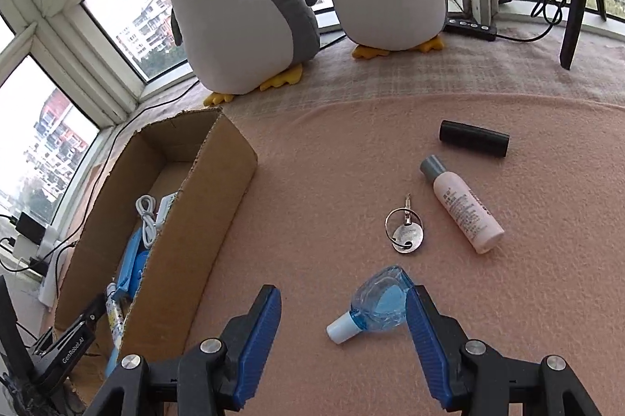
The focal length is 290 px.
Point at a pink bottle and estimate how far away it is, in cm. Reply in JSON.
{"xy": [464, 206], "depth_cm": 15.5}
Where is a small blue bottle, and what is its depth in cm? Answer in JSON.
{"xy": [380, 306], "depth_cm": 14.8}
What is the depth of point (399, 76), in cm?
25.8
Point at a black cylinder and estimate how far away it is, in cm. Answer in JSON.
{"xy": [474, 138], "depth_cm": 18.2}
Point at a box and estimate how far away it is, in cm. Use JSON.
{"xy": [193, 220], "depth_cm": 18.1}
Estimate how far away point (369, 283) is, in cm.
15.5
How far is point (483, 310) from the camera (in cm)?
14.2
